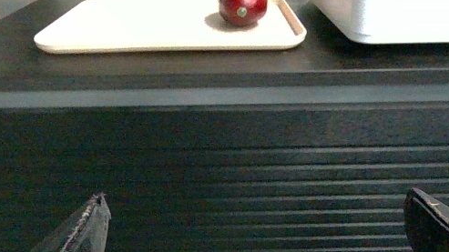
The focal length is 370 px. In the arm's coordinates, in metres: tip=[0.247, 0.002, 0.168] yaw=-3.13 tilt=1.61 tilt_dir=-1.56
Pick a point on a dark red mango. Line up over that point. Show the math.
Dark red mango: at (241, 1)
Going straight down, the gripper lands: below the image
Gap right in the image ≈ 0.015 m
Gap up in the image ≈ 0.364 m
Image right, in the arm's axes = (cos(yaw), sin(yaw)) = (cos(-3.13), sin(-3.13)) = (-1.000, -0.012)
Image up, in the arm's axes = (-sin(yaw), cos(yaw)) = (0.012, -1.000)
Move = gap right × image right + gap up × image up = 0.015 × (-1.000, -0.012) + 0.364 × (0.012, -1.000) = (-0.011, -0.364) m
Target = tip + move = (0.247, 0.002) + (-0.011, -0.364) = (0.236, -0.362) m
Distance to move = √((-0.011)² + (-0.364)²) = 0.364 m
Lined up before the move (within 0.02 m)? 0.364 ≥ 0.02, so no
